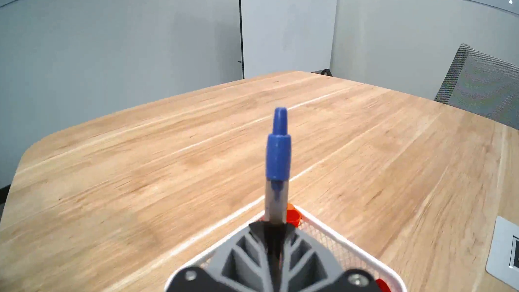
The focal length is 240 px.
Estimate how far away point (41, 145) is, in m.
0.443
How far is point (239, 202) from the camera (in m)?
0.320
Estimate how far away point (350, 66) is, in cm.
266.4
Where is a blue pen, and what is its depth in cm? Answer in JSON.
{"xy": [279, 141], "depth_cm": 9.4}
